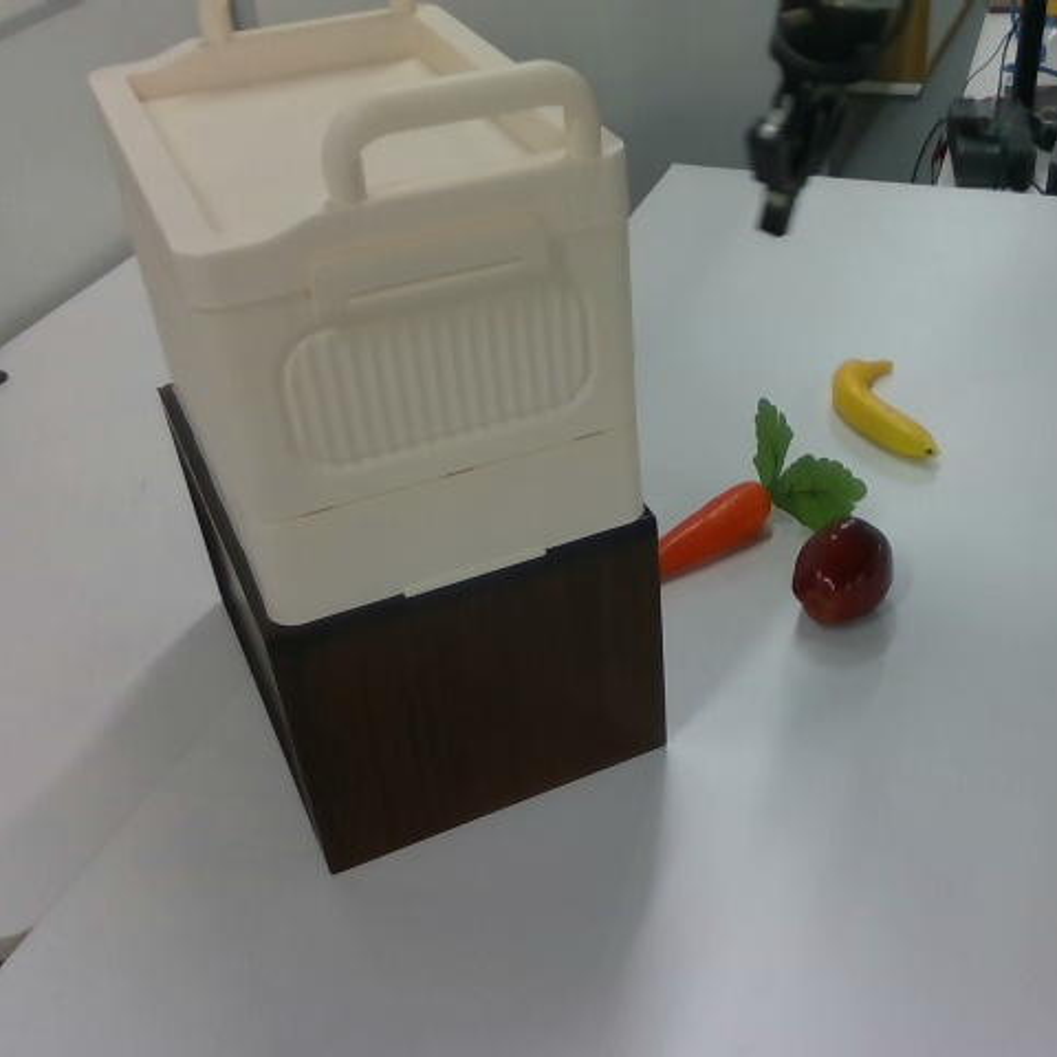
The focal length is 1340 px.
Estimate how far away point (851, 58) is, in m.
0.910
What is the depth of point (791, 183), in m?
0.984
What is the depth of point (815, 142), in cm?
96.8
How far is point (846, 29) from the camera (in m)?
0.897
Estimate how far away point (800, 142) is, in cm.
96.0
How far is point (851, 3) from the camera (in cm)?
89.3
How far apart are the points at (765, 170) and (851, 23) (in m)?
0.123
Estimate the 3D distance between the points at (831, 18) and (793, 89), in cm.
5.4
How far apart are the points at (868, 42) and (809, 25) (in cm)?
4.3
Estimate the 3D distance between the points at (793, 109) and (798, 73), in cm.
2.3
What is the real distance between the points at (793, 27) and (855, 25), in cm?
4.2
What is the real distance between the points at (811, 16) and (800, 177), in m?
0.120
